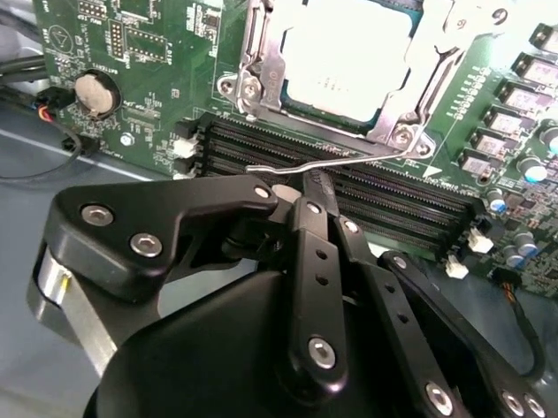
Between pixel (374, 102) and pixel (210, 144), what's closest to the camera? pixel (374, 102)
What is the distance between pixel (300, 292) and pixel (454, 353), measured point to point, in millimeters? 51
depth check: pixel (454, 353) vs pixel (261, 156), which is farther pixel (261, 156)
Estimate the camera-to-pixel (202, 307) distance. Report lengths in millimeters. 73
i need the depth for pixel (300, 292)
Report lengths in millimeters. 78
